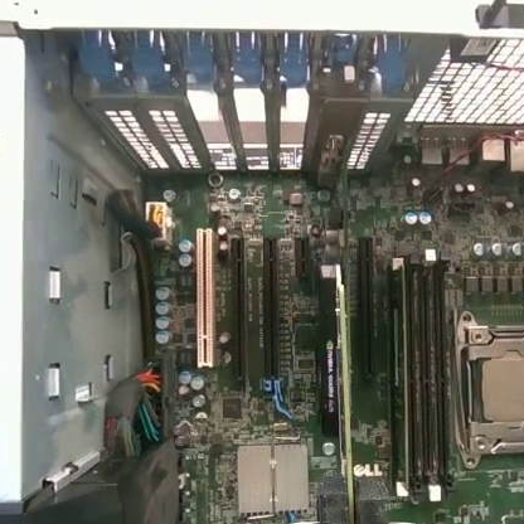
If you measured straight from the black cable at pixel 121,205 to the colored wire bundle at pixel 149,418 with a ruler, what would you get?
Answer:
Approximately 11.8 cm
